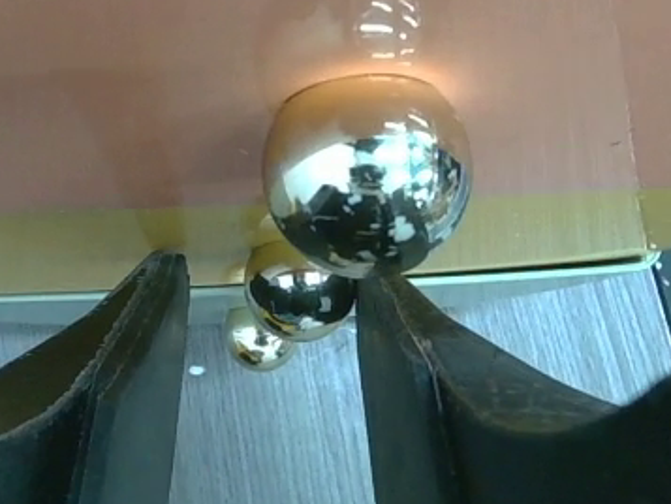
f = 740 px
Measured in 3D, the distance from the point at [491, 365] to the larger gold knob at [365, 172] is 3.1 centimeters.
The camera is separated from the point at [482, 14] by 8.1 centimeters.
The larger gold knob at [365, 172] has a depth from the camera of 7.6 centimeters.
